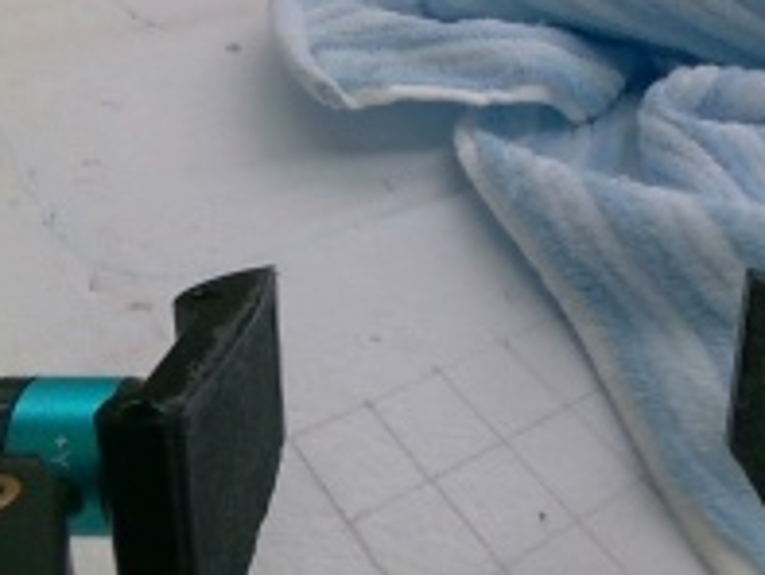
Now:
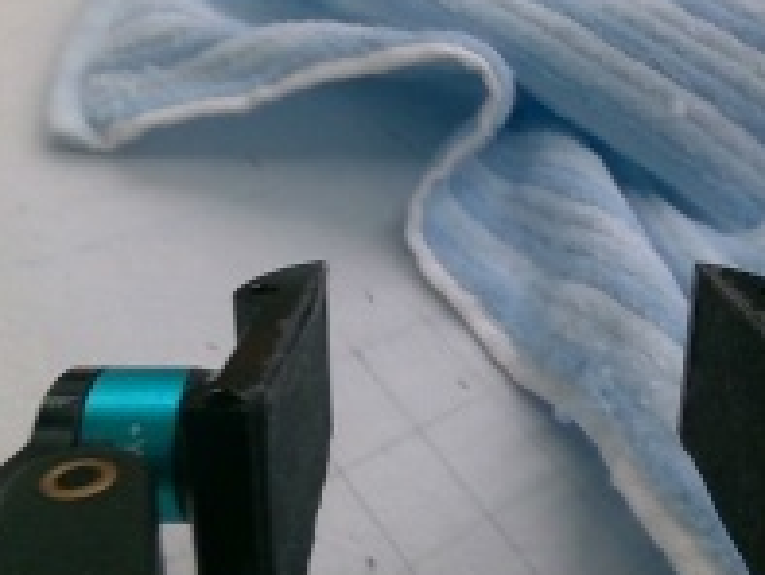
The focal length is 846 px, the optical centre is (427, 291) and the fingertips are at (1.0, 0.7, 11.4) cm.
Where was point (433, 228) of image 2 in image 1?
[554, 236]
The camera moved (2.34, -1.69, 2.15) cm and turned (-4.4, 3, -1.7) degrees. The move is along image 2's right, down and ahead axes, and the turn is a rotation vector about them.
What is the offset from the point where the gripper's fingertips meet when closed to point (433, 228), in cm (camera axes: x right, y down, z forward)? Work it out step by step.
In image 1: (554, 236)
Lens distortion: small
Without the rotation = (554, 236) rotated by (4.4, -3, 1.7) degrees = (512, 174)
Shift in x = 512 - 433 = 79 px
Pixels from centre = 512 - 427 = 85 px
Depth = (focal length · move right - pixels from centre · move ahead) / shift = (846 · 2.34 - 85 · 2.15) / 79 = (1979.64 - 182.75) / 79 = 1796.89 / 79 = 22.7 cm
Right of the camera = (x - centre x) · depth / focal length = (433 - 427) · 22.7 / 846 = 0.2 cm
Down from the camera = (y - centre y) · depth / focal length = (228 - 291) · 22.7 / 846 = -1.7 cm
From the fingertips = (right, down, depth) - fingertips = (0.2, -1.7, 22.7) - (1.0, 0.7, 11.4) = (-0.8, -2.4, 11.3) cm
Between the fingers? no
